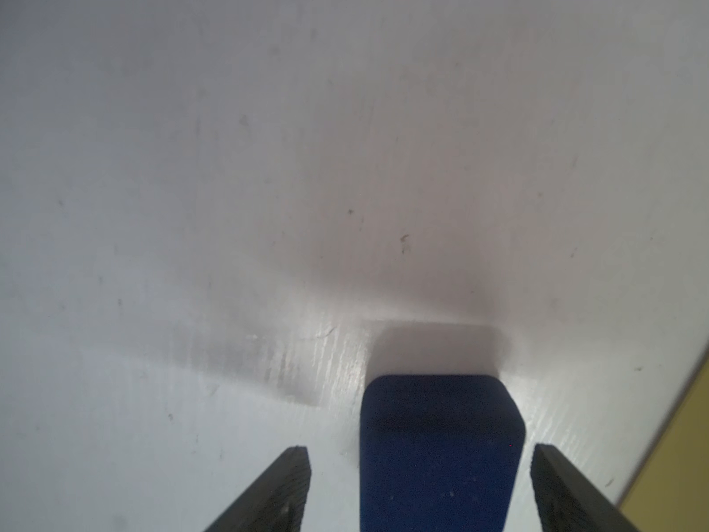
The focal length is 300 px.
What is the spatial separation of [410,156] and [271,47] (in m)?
0.040

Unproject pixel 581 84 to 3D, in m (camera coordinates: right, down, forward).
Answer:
(0.059, -0.045, 0.072)

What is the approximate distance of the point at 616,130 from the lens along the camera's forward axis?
2.88 inches

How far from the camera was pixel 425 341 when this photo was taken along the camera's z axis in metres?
0.097

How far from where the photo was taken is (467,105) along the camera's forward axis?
0.076 metres

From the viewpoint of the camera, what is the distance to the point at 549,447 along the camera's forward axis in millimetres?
77

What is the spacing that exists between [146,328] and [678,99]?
0.166m

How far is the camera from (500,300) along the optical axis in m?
0.090

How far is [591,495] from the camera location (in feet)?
0.187

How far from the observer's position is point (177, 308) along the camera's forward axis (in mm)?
102

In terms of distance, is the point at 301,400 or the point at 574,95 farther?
the point at 301,400

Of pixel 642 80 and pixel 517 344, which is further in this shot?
pixel 517 344

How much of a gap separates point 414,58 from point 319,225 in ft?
0.154

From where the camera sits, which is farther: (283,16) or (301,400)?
(301,400)

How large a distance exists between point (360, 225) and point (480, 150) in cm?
3.8

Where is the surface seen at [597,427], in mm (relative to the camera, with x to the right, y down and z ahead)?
(98, 61, 102)

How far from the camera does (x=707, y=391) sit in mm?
89
